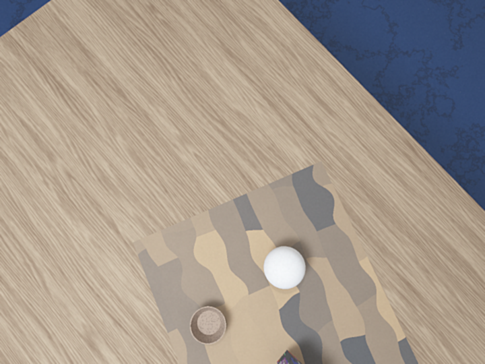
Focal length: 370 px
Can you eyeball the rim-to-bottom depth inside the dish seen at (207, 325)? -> 20 mm
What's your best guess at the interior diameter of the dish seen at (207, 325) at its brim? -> 55 mm
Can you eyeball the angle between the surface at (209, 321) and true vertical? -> 90 degrees
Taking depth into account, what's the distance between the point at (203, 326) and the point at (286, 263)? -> 179 mm
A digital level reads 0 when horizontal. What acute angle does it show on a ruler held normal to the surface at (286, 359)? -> 0 degrees
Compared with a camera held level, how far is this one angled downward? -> 80 degrees
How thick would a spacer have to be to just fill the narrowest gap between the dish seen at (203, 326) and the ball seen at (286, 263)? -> 91 mm
